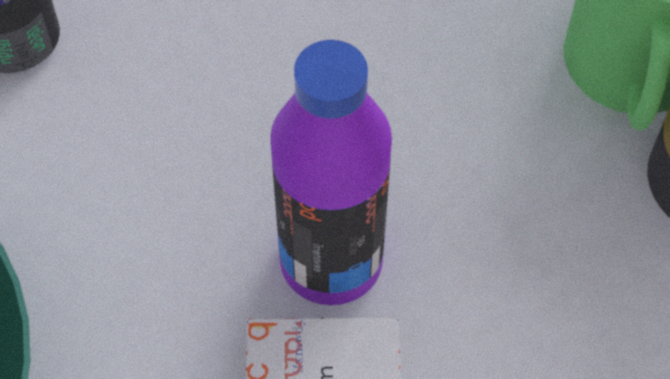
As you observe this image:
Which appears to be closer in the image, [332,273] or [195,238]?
[332,273]

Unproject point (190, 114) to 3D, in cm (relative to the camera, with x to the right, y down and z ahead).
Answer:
(-7.9, -4.1, 71.5)

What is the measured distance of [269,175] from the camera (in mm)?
697

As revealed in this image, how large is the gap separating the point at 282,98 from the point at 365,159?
178 mm

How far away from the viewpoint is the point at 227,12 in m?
0.75

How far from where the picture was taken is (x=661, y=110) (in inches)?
28.14

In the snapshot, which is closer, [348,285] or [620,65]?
[348,285]

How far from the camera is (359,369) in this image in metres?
0.62

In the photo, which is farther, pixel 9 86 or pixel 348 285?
pixel 9 86

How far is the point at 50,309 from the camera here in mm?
658

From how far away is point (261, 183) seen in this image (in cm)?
69.4

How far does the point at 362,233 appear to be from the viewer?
0.60 m

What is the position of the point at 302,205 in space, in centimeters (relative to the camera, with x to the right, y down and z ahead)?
(-1.4, 0.7, 57.4)

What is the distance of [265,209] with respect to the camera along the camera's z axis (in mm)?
687

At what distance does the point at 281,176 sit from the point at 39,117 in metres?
0.20

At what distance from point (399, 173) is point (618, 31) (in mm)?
136

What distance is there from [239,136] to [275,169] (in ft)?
0.46

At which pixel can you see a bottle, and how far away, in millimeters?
(331,177), 551 millimeters
